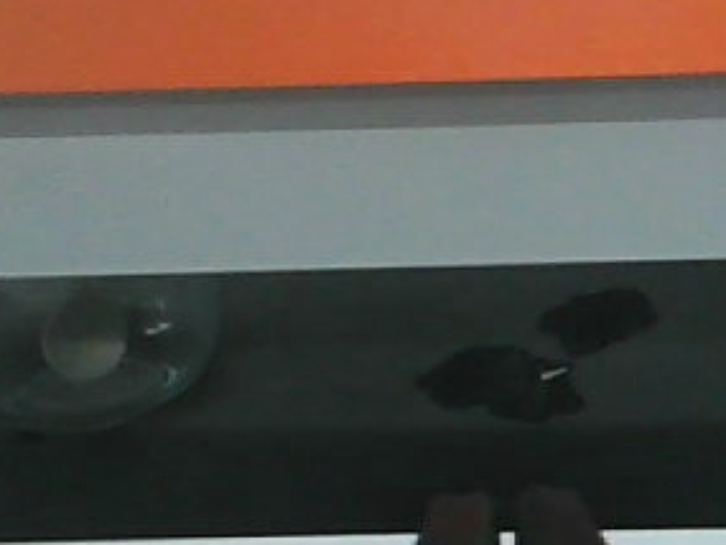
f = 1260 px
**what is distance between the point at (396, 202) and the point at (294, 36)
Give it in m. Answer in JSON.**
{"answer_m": 0.041}

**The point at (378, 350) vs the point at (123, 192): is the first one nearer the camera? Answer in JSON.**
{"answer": false}

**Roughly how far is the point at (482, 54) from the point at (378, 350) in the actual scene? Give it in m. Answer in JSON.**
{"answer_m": 0.212}

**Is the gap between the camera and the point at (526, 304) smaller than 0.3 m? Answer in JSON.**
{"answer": false}

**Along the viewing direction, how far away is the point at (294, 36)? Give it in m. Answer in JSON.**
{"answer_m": 0.218}

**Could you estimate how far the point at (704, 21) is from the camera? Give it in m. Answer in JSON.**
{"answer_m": 0.207}

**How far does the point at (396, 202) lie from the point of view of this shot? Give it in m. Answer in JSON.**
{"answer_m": 0.244}

